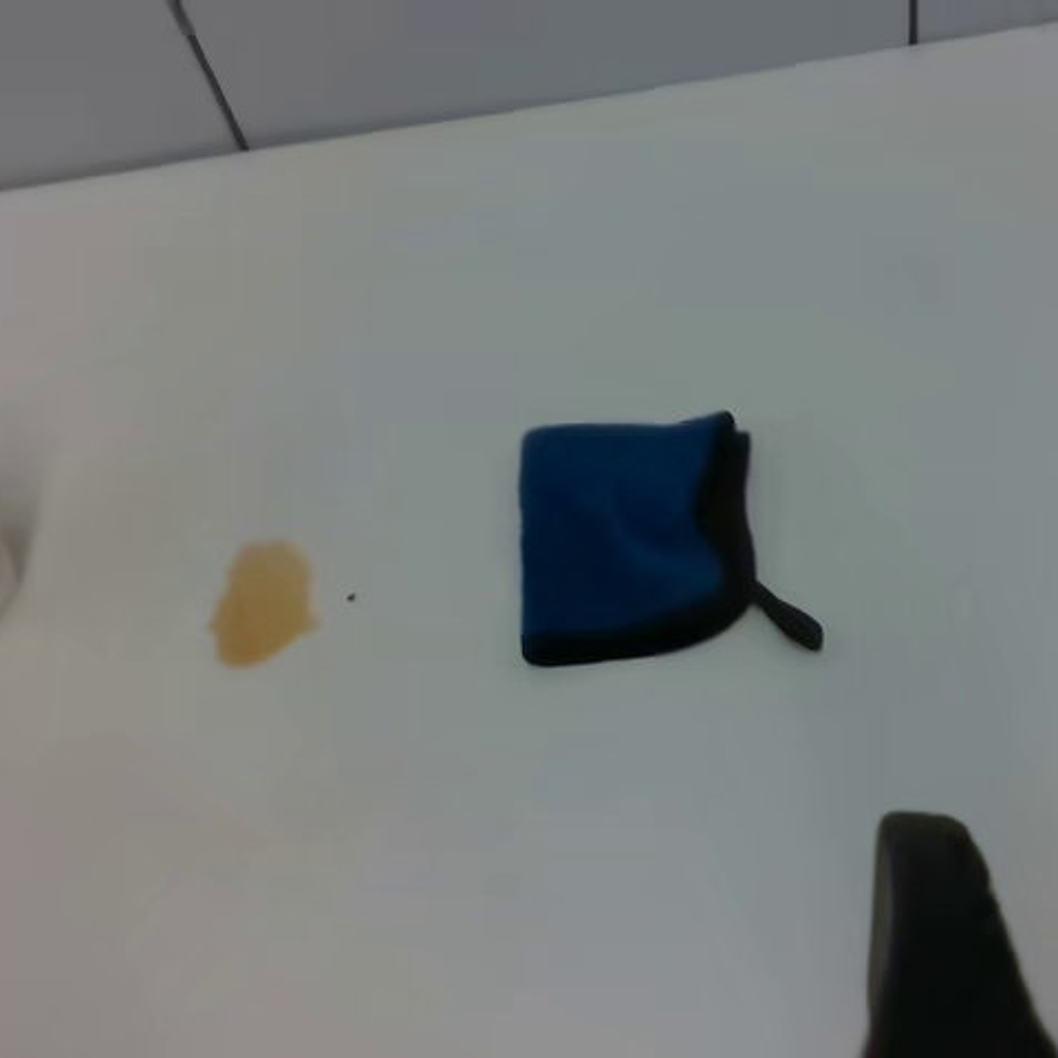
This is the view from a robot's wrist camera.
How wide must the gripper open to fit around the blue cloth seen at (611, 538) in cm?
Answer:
8.0 centimetres
